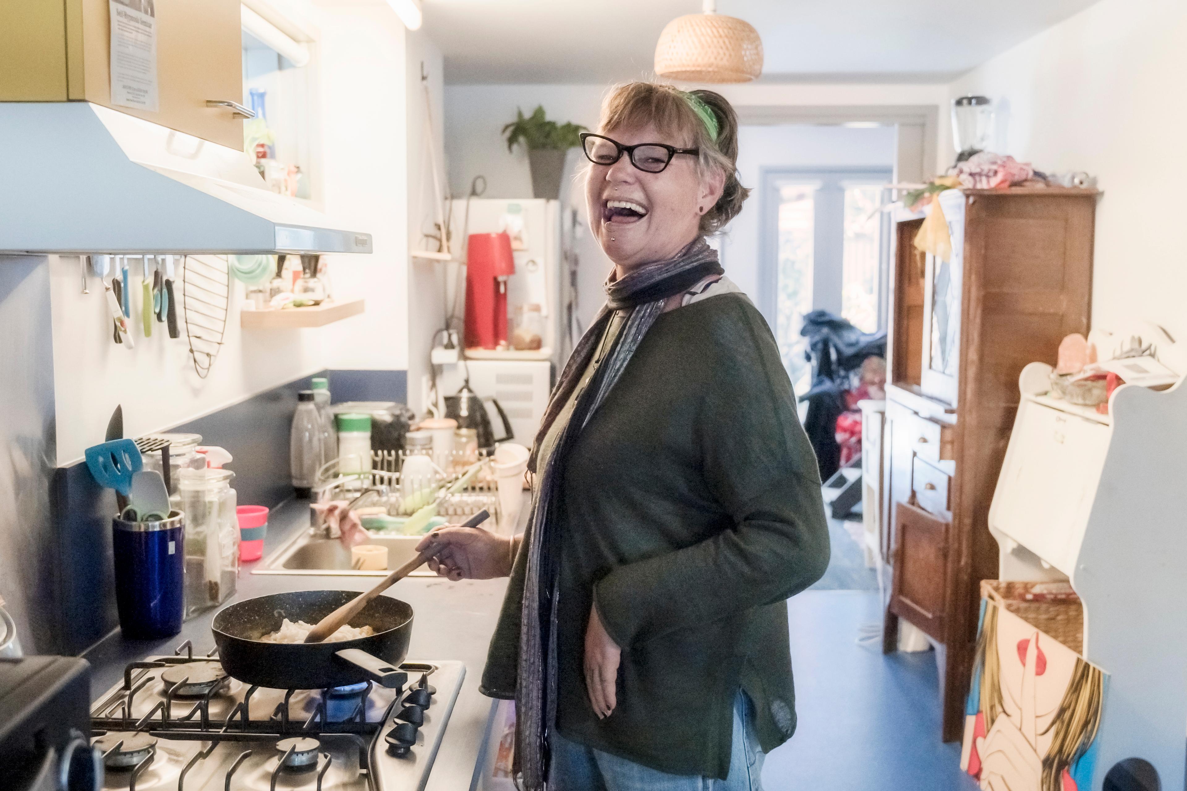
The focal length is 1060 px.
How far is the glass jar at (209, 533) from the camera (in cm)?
184.6
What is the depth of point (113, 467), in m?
1.678
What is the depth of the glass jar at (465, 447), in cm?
344.9
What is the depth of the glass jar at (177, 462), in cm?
185.7
